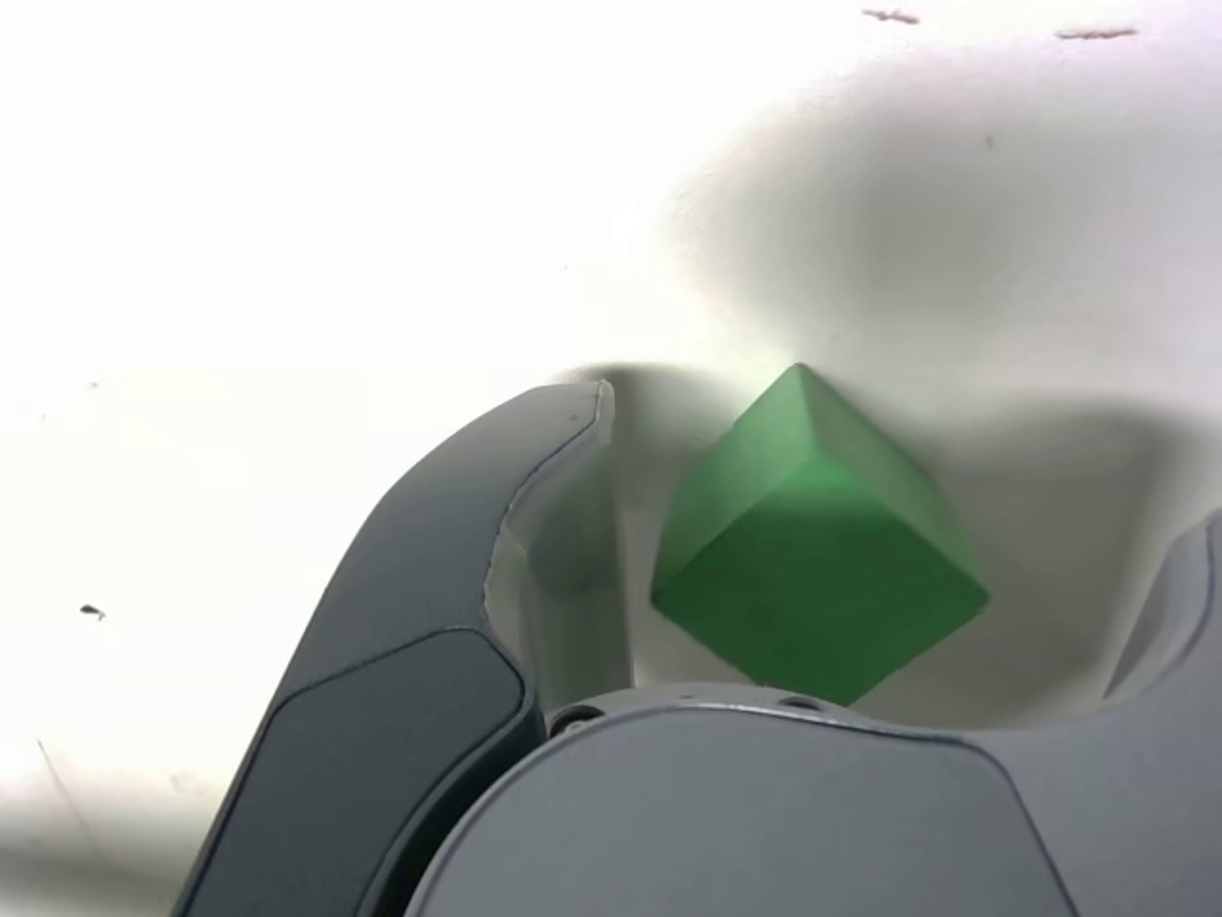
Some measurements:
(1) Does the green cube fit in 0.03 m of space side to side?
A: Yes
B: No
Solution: B: No
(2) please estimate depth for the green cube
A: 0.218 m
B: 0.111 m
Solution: B: 0.111 m
